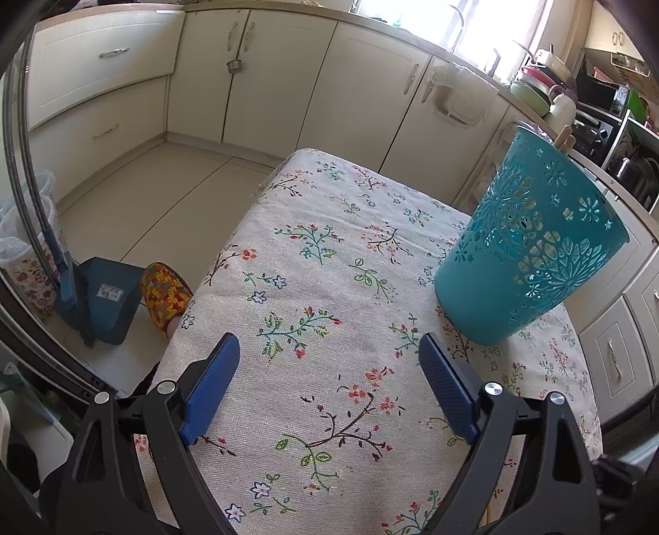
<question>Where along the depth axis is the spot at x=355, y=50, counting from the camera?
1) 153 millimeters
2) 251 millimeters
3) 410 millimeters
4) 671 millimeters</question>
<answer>4) 671 millimeters</answer>
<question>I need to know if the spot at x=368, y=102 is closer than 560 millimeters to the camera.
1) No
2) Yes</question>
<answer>1) No</answer>
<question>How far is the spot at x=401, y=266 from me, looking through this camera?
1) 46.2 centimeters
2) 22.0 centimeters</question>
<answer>2) 22.0 centimeters</answer>
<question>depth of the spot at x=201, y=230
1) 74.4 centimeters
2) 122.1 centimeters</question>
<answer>1) 74.4 centimeters</answer>
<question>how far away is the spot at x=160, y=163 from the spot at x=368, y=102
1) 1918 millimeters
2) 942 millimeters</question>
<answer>2) 942 millimeters</answer>
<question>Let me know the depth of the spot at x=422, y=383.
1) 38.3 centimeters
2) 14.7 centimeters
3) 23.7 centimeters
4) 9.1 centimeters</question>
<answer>2) 14.7 centimeters</answer>
